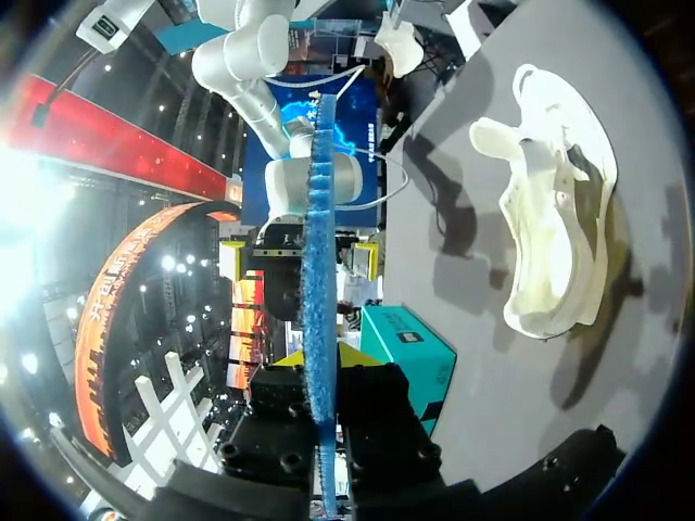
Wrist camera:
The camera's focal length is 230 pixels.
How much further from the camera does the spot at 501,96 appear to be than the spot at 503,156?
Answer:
8.6 cm.
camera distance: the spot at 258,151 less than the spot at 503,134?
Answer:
No.
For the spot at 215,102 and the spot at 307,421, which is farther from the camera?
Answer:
The spot at 215,102.
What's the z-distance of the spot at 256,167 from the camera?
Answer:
228.6 cm.
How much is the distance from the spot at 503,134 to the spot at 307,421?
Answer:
20.9 cm.
